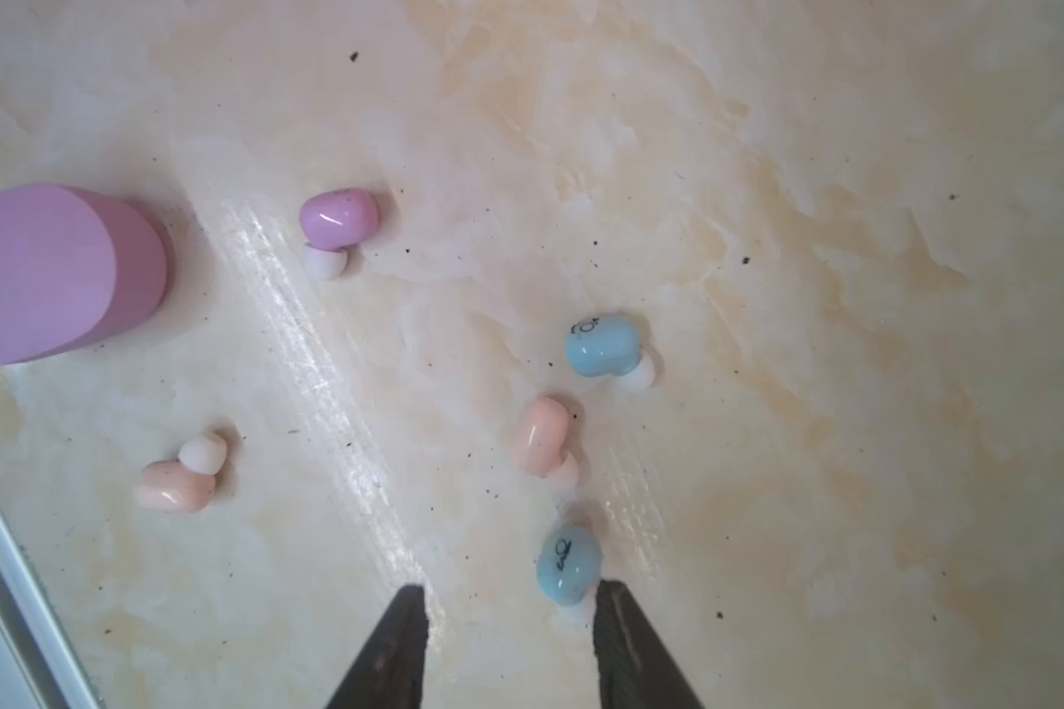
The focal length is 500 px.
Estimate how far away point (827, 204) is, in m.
0.146
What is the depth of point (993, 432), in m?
0.151
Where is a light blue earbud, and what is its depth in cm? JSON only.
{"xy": [567, 564], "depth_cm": 14.5}
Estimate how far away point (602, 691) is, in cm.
8.0
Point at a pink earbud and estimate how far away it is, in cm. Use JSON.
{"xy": [541, 433], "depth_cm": 14.9}
